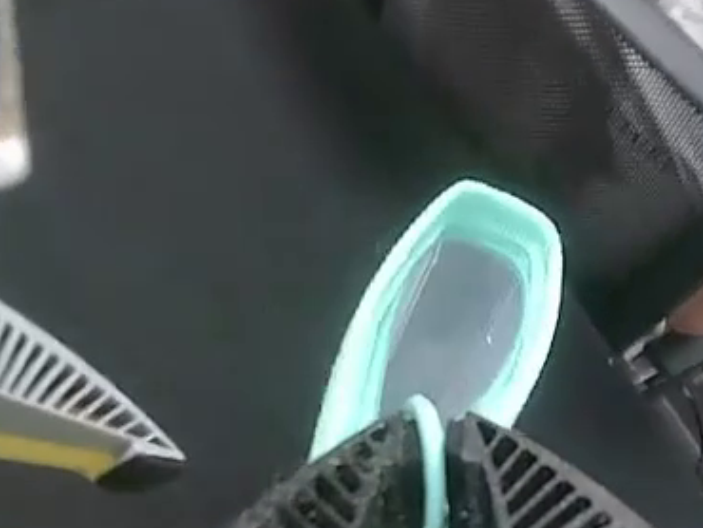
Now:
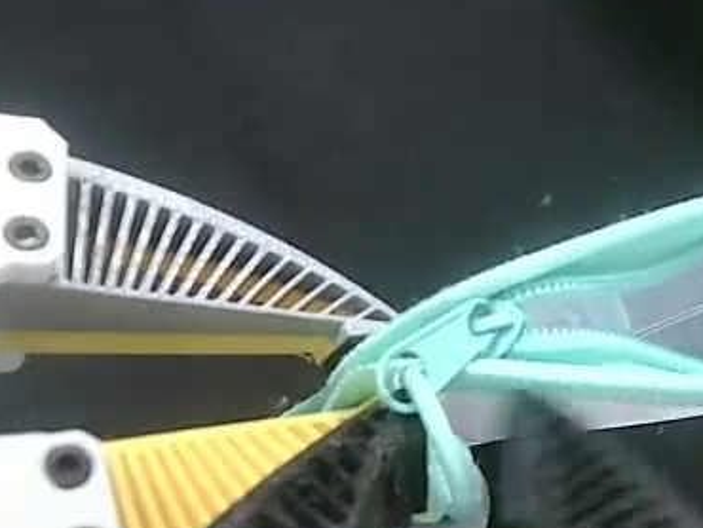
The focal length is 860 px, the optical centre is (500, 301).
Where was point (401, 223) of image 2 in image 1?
[217, 426]
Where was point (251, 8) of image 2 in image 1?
[86, 217]
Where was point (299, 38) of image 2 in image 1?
[131, 248]
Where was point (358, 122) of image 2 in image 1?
[182, 328]
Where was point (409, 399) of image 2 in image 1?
moved
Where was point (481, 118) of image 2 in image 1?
[303, 332]
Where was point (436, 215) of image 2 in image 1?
[252, 420]
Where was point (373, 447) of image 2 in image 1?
on the gripper
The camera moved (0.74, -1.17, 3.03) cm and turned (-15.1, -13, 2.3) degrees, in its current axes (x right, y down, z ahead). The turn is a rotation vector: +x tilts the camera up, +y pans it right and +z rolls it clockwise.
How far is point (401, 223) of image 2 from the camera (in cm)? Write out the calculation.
Same point in image 1: (217, 426)
Lens distortion: small
Without the rotation = (217, 426) rotated by (15.1, 13, -2.3) degrees = (424, 203)
Parallax in x = 424 − 401 = 23 px
Pixels from centre = 424 − 500 = -76 px
Depth = (focal length × move right − pixels from centre × move ahead) ÷ parallax = (860 × 0.74 − (-76) × 3.03) ÷ 23 = (636.4 − (-230.28)) ÷ 23 = 866.68 ÷ 23 = 37.7 cm
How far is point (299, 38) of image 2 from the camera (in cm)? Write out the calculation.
Same point in image 1: (131, 248)
Lens distortion: small
Without the rotation = (131, 248) rotated by (15.1, 13, -2.3) degrees = (328, 33)
Parallax in x = 328 − 299 = 29 px
Pixels from centre = 328 − 500 = -172 px
Depth = (focal length × move right − pixels from centre × move ahead) ÷ parallax = (860 × 0.74 − (-172) × 3.03) ÷ 29 = (636.4 − (-521.16)) ÷ 29 = 1157.56 ÷ 29 = 39.9 cm
